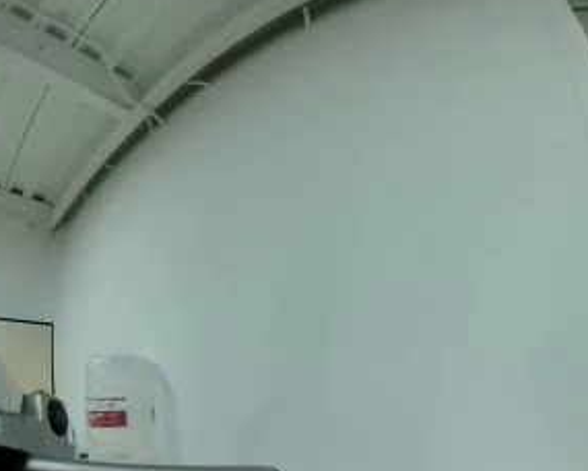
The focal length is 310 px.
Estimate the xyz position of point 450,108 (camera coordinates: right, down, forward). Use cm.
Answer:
(37.4, -36.0, 77.7)

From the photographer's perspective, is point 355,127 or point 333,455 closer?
point 333,455

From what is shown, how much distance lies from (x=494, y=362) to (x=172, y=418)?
1099 mm

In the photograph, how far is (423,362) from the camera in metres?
0.557

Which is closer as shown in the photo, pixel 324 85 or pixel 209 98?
pixel 324 85

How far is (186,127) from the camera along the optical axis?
176.0cm

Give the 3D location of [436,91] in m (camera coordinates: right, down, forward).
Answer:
(0.352, -0.422, 0.831)

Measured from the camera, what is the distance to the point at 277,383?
78.6 cm

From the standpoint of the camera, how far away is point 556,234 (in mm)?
483

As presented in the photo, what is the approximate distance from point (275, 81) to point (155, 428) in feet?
4.513

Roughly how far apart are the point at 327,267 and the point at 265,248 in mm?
245

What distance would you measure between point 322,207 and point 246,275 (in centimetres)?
30.8

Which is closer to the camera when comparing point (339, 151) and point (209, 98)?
point (339, 151)

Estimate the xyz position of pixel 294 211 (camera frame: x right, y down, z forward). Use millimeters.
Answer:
(0, -68, 967)

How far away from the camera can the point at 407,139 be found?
0.817 meters

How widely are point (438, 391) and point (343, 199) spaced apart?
550 millimetres

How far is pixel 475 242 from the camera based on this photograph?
1.926ft

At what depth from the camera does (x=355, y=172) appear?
87.7cm

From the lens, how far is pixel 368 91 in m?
0.994

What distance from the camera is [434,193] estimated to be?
0.700 m

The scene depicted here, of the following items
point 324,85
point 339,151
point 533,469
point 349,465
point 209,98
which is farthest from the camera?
point 209,98

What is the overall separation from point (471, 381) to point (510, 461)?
18.2 cm

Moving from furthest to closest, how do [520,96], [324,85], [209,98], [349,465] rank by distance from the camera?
[209,98], [324,85], [520,96], [349,465]
